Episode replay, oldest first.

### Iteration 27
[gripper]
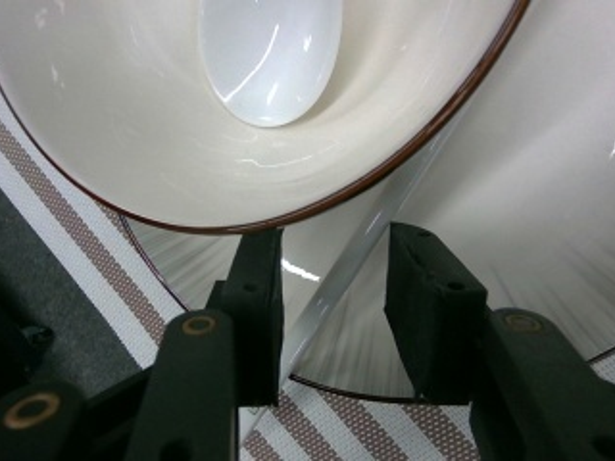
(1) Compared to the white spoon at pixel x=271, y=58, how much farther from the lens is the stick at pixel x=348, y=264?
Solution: Roughly 2.5 centimetres farther from the camera.

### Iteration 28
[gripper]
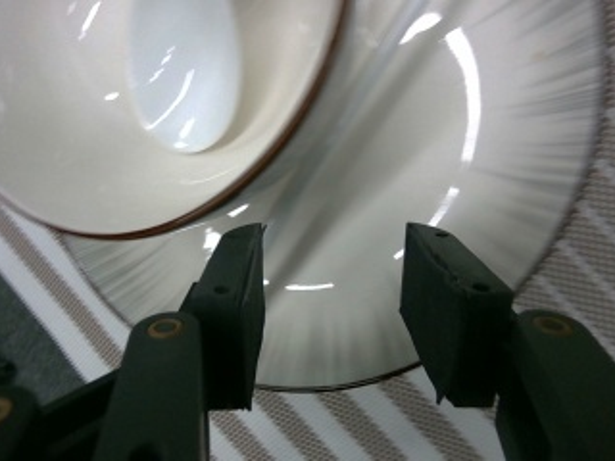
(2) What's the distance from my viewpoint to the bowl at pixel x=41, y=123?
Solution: The bowl at pixel x=41, y=123 sits about 12.4 centimetres away.
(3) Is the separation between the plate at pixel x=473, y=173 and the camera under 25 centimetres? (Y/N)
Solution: Y
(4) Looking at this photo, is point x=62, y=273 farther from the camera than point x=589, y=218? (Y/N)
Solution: Y
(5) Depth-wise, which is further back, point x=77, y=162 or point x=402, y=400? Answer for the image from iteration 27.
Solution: That's point x=402, y=400.

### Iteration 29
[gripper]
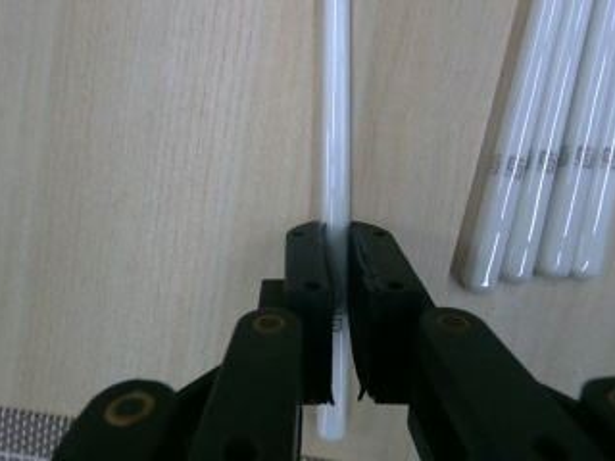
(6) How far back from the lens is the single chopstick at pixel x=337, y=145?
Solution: Looks like 10.8 centimetres.

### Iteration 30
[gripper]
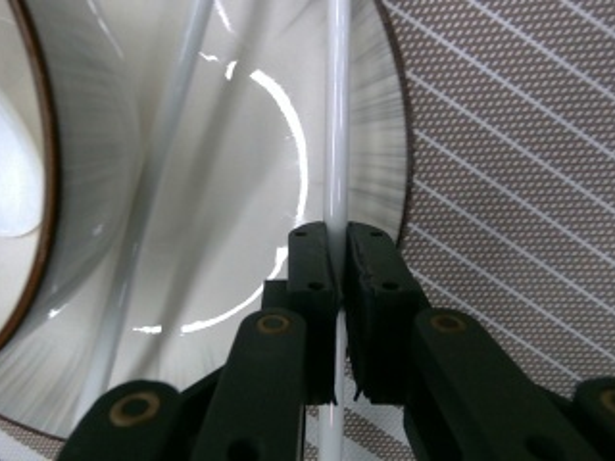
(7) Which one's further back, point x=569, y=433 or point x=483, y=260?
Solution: I'd go with point x=483, y=260.
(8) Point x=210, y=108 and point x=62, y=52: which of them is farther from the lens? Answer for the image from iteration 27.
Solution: It would be point x=210, y=108.
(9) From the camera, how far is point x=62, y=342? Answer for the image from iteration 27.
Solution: It's roughly 120.5 centimetres from the lens.
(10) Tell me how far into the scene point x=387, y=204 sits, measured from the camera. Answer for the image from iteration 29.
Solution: I'd estimate 11.1 centimetres.
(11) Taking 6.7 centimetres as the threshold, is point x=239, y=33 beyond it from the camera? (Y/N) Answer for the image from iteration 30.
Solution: Y
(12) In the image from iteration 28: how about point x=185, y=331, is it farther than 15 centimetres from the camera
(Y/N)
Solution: N
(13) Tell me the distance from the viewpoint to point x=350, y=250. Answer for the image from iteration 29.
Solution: About 9.1 centimetres from the camera.
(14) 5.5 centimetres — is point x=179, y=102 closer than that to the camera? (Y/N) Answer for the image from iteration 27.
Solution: N
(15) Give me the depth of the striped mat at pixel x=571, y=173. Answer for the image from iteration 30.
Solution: Depth: 12.8 centimetres.
